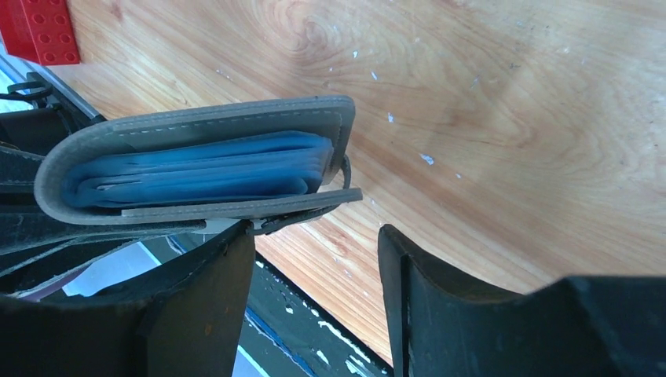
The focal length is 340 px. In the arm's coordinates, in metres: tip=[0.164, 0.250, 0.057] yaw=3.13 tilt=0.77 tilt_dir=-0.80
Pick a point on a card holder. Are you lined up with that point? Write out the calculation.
Card holder: pixel (160, 133)
Where the gripper would land if it went straight down: (366, 194)
Error right in the picture ≈ 0.003 m
Error up in the picture ≈ 0.054 m
Picture right, in the arm's axes = (cos(yaw), sin(yaw)) = (cos(3.13), sin(3.13)) = (-1.000, 0.012)
Picture up, in the arm's axes = (-sin(yaw), cos(yaw)) = (-0.012, -1.000)
Move = error right × picture right + error up × picture up = 0.003 × (-1.000, 0.012) + 0.054 × (-0.012, -1.000) = (-0.004, -0.054) m
Target = tip + move = (0.164, 0.250) + (-0.004, -0.054) = (0.160, 0.196) m
Distance to move = √((-0.004)² + (-0.054)²) = 0.054 m
Lined up (within 0.02 m)? 0.054 ≥ 0.02, so no
